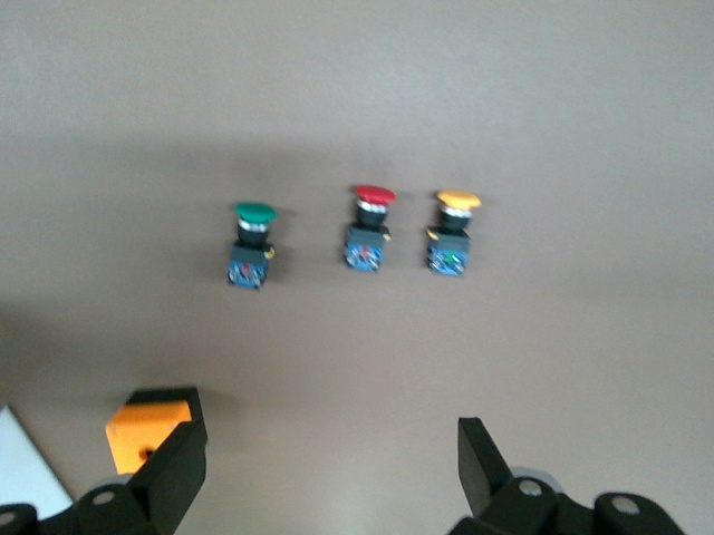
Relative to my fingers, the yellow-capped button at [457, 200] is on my right.
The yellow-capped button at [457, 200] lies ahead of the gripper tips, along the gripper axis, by 24.1 centimetres.
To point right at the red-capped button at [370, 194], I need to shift 2.3 centimetres to the right and 10.0 centimetres up.
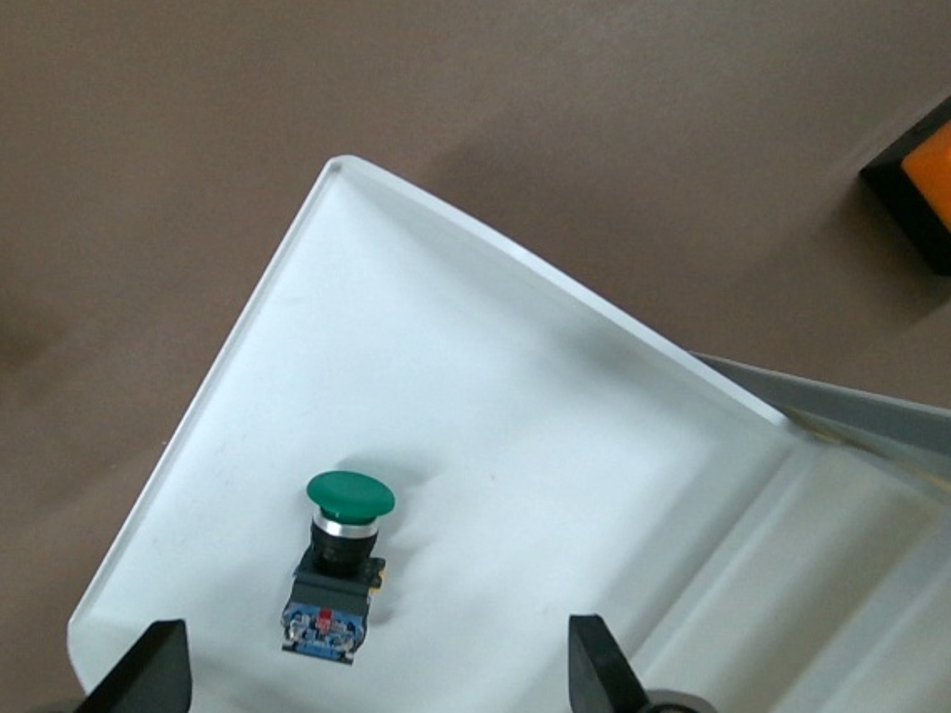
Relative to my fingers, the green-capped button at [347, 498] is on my left.
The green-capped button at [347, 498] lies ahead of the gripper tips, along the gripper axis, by 11.3 centimetres.
